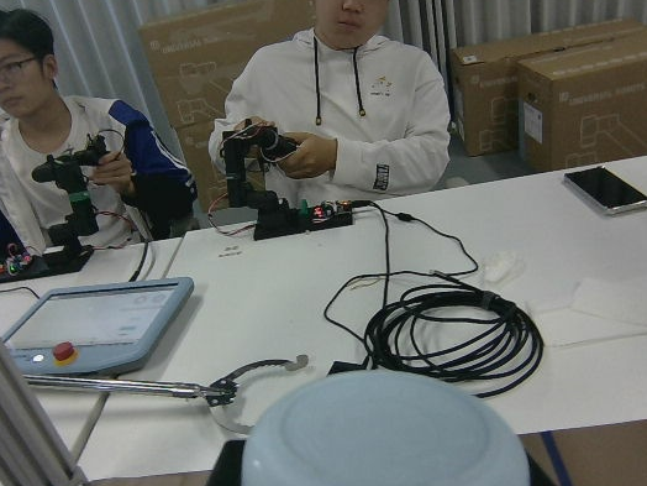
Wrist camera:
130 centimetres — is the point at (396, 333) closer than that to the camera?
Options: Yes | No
Yes
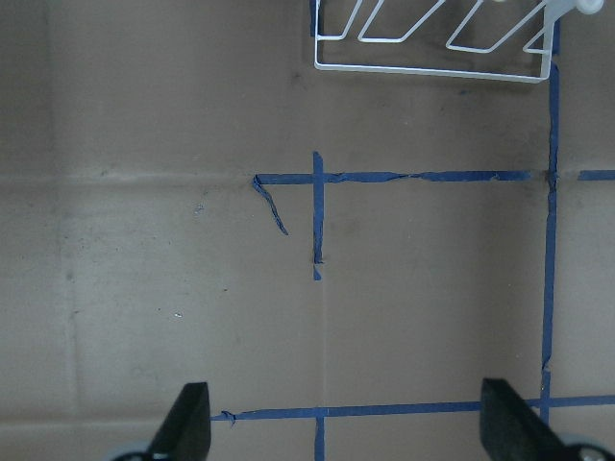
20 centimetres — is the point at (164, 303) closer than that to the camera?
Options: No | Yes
No
